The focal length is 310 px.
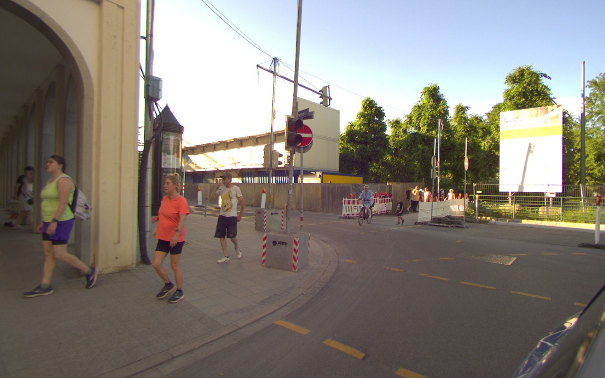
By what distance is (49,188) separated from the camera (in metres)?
3.98

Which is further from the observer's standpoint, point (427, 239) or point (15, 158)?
point (15, 158)

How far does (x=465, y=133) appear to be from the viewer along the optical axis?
3141 cm

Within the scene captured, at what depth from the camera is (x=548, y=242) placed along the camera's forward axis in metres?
9.72

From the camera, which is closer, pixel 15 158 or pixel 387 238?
pixel 387 238

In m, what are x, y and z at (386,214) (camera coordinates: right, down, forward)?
(5.62, 1.83, 20.04)

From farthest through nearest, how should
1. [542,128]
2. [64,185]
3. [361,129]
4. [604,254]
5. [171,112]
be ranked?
[361,129] > [542,128] > [171,112] > [604,254] > [64,185]

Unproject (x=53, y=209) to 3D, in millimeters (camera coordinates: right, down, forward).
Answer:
(-3103, 291, 3962)

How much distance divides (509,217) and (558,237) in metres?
6.32

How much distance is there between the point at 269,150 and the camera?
27563mm

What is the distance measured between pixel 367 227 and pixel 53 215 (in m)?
10.3

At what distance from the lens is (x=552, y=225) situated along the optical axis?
1546cm

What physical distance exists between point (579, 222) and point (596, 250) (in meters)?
8.77

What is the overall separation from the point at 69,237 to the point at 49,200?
515 millimetres

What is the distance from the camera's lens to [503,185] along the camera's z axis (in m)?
19.5

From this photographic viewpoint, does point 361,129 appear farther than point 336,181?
Yes

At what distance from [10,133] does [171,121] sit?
683cm

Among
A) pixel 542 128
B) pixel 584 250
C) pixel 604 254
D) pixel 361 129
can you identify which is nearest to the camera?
pixel 604 254

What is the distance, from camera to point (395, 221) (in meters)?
15.3

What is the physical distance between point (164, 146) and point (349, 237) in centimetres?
1021

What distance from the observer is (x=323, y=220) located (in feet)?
49.5

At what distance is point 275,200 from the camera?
2532cm

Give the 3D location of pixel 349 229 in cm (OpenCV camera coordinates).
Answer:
(194, 159, 1180)
